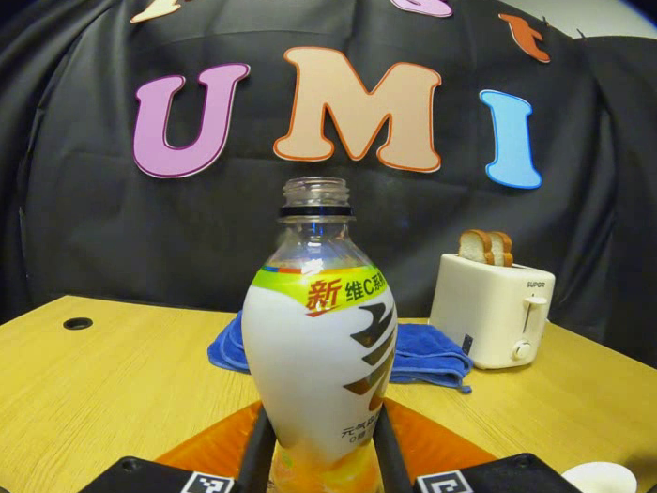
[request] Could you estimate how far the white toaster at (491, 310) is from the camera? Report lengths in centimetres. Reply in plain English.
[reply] It's roughly 33.4 cm from the lens.
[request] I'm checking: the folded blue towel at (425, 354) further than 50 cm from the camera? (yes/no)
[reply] No.
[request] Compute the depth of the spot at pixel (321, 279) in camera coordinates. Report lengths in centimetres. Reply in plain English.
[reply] It's roughly 9.2 cm from the lens.
